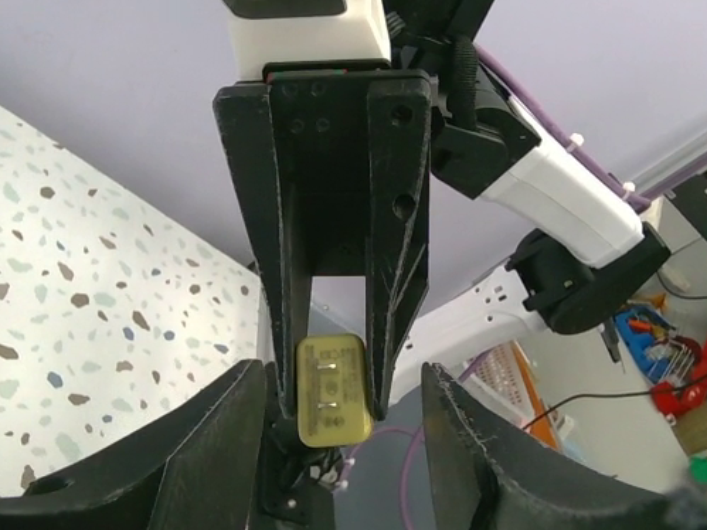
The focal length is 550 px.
**Question:** If you measured from the camera, how much farther would the spot at pixel (x=180, y=24) be than the plug located at (x=332, y=387)? I need it in cm. Write numbers in words.
**Answer:** Forty-three centimetres.

**Question:** Depth estimate for the spot at pixel (x=169, y=451), please. I need it in cm. Write numbers in words.
**Answer:** Eight centimetres.

**Question:** What distance separates the plug located at (x=332, y=387) from the spot at pixel (x=663, y=393)? I need it in cm. Write numbers in words.
**Answer:** Two hundred sixty-four centimetres.

**Question:** How far is the spot at pixel (x=259, y=474) from where the picture was taken? I need it in cm. Write numbers in words.
**Answer:** Sixty centimetres.

**Question:** I want to know how far the spot at pixel (x=180, y=24) is from the spot at pixel (x=388, y=153). I need it in cm. Write numbers in words.
**Answer:** Fifty-three centimetres.

**Question:** How far away does the spot at pixel (x=135, y=377) sit from the point where this was shot? I need it in cm. Write numbers in words.
**Answer:** Fifty-six centimetres.

**Question:** Out of the spot at pixel (x=702, y=199) and the spot at pixel (x=388, y=153), which one is the farther away?
**Answer:** The spot at pixel (x=702, y=199).

**Question:** How far does the spot at pixel (x=663, y=393) lie from the point of view of this shot? I need it in cm. Write numbers in words.
**Answer:** Two hundred thirty-eight centimetres.

